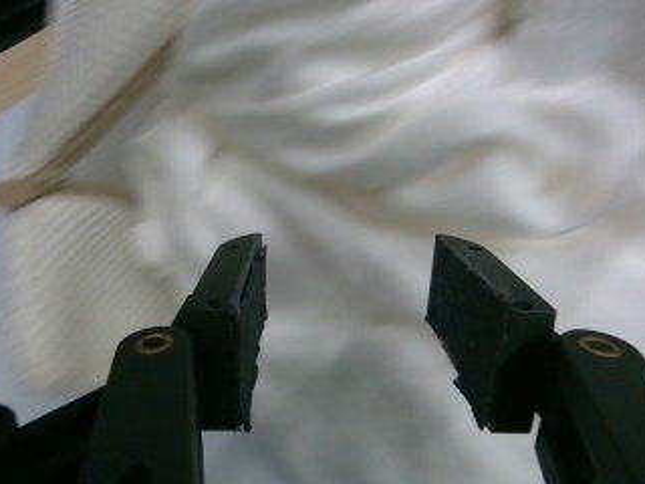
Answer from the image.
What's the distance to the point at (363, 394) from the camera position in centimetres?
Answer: 18.1 cm
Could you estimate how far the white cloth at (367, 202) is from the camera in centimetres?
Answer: 22.6 cm
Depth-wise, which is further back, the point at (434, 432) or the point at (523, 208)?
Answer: the point at (523, 208)
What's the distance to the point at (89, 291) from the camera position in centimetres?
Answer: 20.3 cm
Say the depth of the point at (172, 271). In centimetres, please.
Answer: 20.3 cm
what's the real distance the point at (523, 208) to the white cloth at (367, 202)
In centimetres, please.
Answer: 7.7 cm
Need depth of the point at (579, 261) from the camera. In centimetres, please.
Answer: 21.3 cm
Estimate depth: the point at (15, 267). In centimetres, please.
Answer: 21.0 cm
